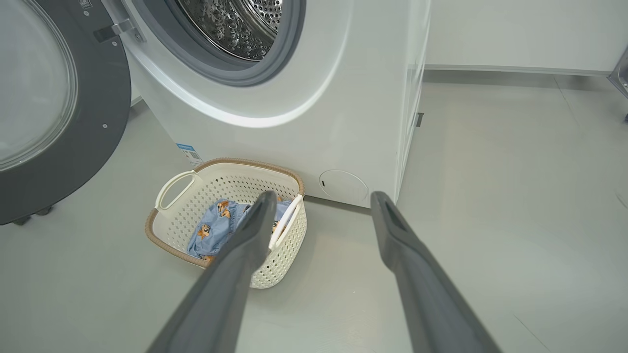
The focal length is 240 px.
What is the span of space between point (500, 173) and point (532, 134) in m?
0.201

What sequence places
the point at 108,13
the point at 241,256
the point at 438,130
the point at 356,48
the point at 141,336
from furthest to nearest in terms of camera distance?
the point at 438,130
the point at 141,336
the point at 108,13
the point at 356,48
the point at 241,256

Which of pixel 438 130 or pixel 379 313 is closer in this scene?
pixel 379 313

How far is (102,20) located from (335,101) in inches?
16.52

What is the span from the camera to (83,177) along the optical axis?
1.375 feet

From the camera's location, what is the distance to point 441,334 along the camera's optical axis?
5.5 centimetres

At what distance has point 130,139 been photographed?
3.310ft

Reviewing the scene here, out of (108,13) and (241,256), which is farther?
(108,13)

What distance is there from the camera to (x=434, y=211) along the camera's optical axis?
0.532 metres

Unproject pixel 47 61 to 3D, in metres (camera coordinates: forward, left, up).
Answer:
(0.338, 0.401, 0.201)

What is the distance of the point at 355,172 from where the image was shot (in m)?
0.461

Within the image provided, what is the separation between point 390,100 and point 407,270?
311 mm

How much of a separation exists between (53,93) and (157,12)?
0.705 ft

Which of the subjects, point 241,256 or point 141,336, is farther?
point 141,336

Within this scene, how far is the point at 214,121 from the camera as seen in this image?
507 mm

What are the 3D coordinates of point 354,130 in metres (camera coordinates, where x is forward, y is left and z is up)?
(0.389, -0.066, 0.103)

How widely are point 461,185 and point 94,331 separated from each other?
34.43 inches

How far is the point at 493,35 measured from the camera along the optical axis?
0.711 metres

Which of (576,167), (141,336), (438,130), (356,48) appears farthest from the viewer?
(438,130)

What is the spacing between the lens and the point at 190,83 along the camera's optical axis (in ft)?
1.574

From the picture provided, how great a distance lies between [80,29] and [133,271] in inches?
19.65

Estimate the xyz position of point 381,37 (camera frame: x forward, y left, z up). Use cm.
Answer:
(28.1, -8.1, 18.6)

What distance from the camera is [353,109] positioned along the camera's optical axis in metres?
0.364
